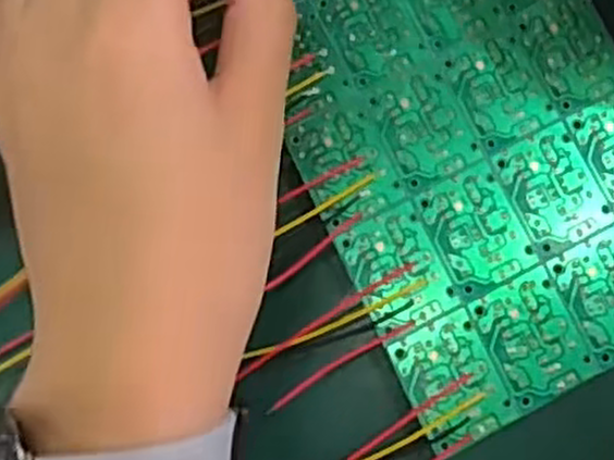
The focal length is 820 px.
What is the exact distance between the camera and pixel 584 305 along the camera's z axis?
0.23 m

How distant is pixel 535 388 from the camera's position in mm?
230

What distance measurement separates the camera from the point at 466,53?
242mm

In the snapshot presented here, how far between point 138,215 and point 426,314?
90 millimetres

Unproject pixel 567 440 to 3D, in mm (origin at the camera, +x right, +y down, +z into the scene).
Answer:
(78, 62, 241)

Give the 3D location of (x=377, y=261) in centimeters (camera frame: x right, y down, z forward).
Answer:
(2.2, 0.9, 24.3)

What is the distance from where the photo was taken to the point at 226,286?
20.4 centimetres

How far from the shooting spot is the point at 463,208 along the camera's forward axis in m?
0.24

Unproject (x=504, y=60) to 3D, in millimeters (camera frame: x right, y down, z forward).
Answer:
(60, -51, 240)

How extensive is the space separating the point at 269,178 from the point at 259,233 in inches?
0.54

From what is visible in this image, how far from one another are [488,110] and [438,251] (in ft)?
0.15

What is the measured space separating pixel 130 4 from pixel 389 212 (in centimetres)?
9.7

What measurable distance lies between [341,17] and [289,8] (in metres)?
0.04

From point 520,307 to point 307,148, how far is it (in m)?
0.08

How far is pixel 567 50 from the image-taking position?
9.30 inches

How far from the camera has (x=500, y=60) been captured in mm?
240

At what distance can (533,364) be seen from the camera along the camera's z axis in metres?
0.23

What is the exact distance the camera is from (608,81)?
23.3 cm
